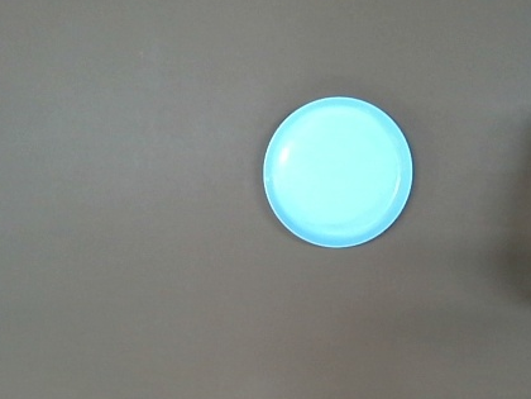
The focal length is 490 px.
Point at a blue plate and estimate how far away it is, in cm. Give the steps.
Position in the image: (338, 172)
Opposite edges: (338, 96), (338, 247)
Size in pixels = 247 - 96 = 151 px
True size ≈ 18.6 cm
Distance = focal length × true size / size in pixels = 490 × 18.6 / 151 = 60.4 cm
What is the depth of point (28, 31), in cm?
62.1
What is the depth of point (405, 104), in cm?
61.5
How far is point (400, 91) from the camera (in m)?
0.613
